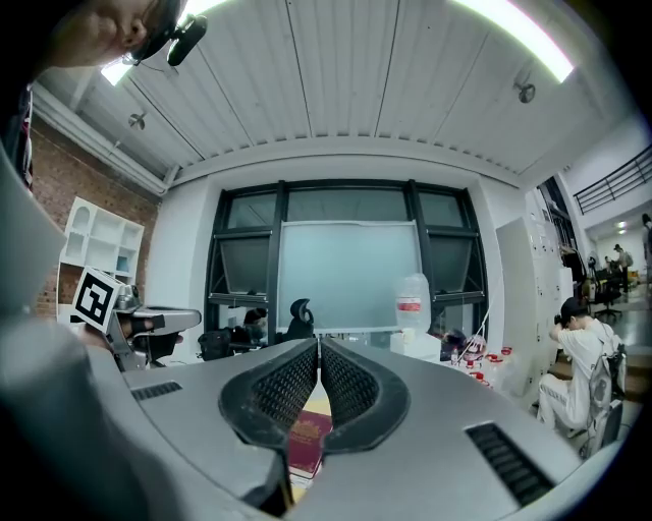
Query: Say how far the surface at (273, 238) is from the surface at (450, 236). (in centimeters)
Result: Going straight from the surface at (273, 238) to the surface at (450, 236) covers 207.4 cm.
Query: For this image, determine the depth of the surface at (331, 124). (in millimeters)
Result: The z-distance from the camera to the surface at (331, 124) is 1288 mm.
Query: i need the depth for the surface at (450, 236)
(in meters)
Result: Relative to the camera, the surface at (450, 236) sits at a depth of 1.536 m.
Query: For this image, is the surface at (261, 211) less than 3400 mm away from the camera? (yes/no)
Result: Yes.
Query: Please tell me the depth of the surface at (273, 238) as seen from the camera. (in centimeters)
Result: The surface at (273, 238) has a depth from the camera of 163.8 cm.
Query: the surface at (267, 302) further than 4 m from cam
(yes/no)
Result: No.
